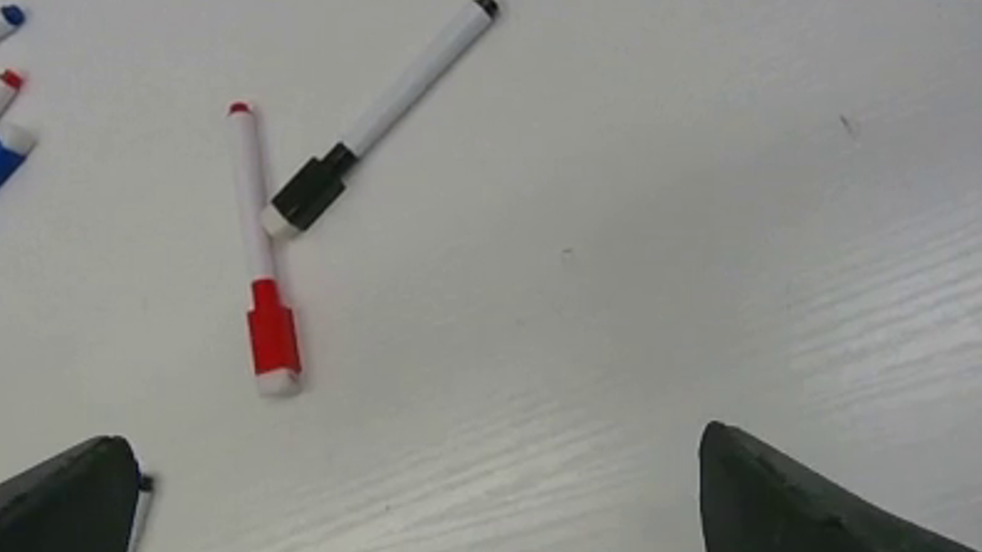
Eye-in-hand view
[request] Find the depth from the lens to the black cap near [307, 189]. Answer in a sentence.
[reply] The depth is 0.342 m.
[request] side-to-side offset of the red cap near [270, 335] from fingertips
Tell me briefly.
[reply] 0.055 m left, approximately.
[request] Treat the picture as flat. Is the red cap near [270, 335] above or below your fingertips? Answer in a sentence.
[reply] In the picture, the red cap near [270, 335] is above the fingertips.
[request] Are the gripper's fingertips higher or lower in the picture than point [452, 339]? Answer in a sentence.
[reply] The gripper's fingertips are lower in the picture.
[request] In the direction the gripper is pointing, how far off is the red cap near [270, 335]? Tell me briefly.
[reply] 0.136 m in the pointing direction.
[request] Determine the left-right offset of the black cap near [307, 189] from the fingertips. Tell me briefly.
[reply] 0.043 m left or so.
